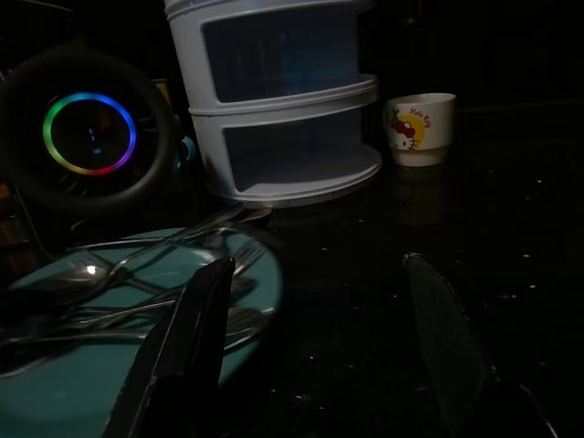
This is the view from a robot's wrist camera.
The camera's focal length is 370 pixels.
Prompt: Depth to point x=200, y=44, please.
[A] 66.2 cm [B] 36.8 cm [C] 20.4 cm
Response: B

Prompt: Guess how far point x=432, y=145 is from the lens.
[A] 100.0 cm [B] 46.4 cm
Response: B

Prompt: How far away from the viewer does point x=355, y=88 sit?
[A] 39.1 cm [B] 131.0 cm [C] 239.7 cm [D] 71.6 cm
Response: A

Prompt: Measure the straight-line distance from point x=212, y=232 to point x=432, y=145.
[A] 20.6 cm [B] 29.8 cm
Response: B

Prompt: Point x=355, y=88 and point x=47, y=125: distance?
[A] 15.7 cm [B] 29.6 cm [C] 55.6 cm
Response: B

